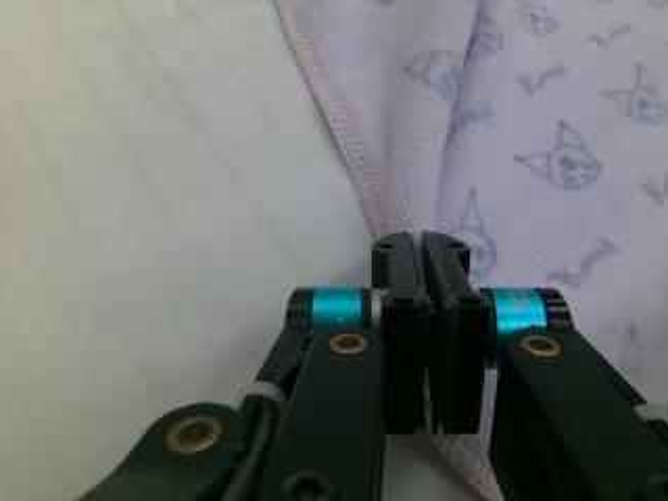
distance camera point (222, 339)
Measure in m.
0.107m.

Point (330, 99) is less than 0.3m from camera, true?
Yes.

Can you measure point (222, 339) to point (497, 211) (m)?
0.080m.

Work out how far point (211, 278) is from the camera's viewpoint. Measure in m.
0.114m.

